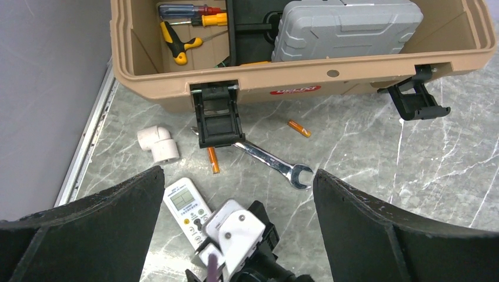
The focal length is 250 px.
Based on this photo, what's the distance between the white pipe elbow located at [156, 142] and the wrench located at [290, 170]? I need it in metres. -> ~0.216 metres
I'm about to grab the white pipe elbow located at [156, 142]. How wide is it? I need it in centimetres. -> ~4.9 centimetres
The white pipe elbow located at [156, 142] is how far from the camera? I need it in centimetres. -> ~37.5 centimetres
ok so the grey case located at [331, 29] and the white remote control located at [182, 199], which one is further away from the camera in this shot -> the white remote control
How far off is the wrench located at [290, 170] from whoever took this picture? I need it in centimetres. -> ~42.3 centimetres
